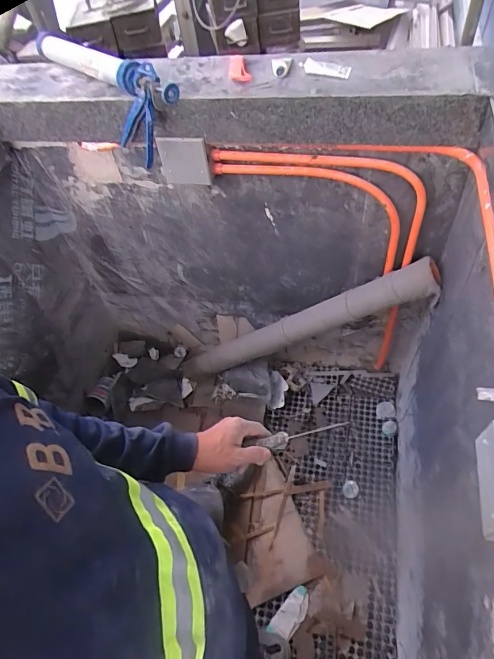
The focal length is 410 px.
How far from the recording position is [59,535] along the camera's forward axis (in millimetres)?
239

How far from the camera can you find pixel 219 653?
323 millimetres

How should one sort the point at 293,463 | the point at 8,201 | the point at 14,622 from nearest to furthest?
the point at 14,622
the point at 8,201
the point at 293,463

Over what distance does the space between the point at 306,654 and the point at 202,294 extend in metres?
1.181

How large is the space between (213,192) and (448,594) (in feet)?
3.445

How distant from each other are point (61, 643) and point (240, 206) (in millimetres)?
1096

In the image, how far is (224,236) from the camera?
1.289 meters

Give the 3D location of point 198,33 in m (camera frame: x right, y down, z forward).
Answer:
(-0.225, -1.389, 1.921)

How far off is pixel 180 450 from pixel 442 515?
588mm

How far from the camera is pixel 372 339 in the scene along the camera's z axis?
5.147 ft

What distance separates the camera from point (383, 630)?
1184 mm

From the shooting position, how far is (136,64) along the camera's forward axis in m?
0.796

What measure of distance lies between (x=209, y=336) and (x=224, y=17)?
1.434 metres

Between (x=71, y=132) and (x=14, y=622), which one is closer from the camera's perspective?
(x=14, y=622)

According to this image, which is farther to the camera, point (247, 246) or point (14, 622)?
point (247, 246)

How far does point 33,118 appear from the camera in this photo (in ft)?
3.072

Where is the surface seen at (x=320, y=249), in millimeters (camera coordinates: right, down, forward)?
(230, -250, 1275)

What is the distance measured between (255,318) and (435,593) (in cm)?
103.1

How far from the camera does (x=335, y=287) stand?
1.377 m

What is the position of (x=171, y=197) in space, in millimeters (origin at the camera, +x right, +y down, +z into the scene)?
(-216, -376, 1171)

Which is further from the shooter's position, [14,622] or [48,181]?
[48,181]

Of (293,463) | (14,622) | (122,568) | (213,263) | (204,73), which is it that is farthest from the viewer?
(293,463)

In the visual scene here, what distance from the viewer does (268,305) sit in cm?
152.2
